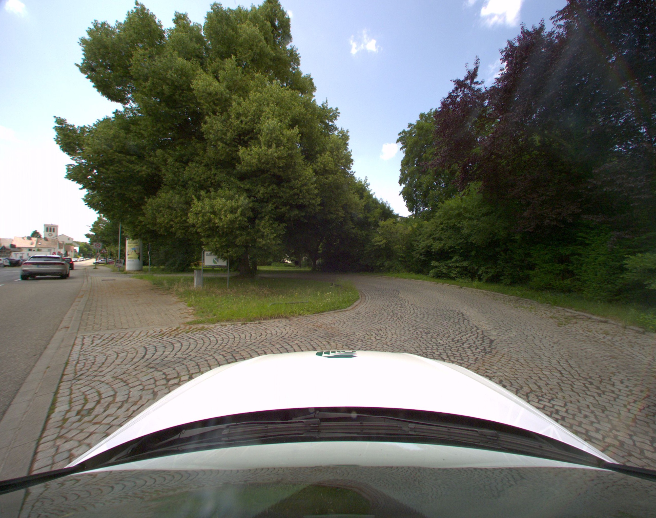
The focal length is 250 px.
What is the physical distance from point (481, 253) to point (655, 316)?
8510 mm

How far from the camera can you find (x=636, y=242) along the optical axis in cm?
689

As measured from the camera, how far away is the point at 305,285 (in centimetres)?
1171

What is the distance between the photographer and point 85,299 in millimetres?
7636

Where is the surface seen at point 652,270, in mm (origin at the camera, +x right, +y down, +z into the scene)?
(8888, 357, 6827)

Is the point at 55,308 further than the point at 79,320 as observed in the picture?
Yes

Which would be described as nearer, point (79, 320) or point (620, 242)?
point (79, 320)

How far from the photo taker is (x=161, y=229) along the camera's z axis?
10740 millimetres

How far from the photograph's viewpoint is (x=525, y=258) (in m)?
11.7

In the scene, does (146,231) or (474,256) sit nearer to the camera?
(146,231)

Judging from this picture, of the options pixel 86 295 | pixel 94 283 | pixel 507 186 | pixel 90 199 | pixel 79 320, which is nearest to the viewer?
pixel 79 320

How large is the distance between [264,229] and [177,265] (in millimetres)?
21039

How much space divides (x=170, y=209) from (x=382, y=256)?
16466mm

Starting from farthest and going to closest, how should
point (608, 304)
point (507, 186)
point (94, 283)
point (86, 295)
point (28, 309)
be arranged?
point (94, 283)
point (507, 186)
point (86, 295)
point (608, 304)
point (28, 309)

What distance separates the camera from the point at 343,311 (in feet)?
23.6

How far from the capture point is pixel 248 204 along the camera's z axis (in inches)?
370

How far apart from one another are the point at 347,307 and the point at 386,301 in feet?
5.54

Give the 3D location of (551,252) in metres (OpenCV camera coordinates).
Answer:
(8.62, -0.21, 9.69)

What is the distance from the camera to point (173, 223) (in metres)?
10.1

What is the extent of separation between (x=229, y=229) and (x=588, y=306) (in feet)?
40.0

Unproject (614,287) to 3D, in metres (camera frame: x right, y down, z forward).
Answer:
(8.31, 0.88, 7.25)

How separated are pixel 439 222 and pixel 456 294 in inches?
308

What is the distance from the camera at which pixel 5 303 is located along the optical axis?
7453 millimetres
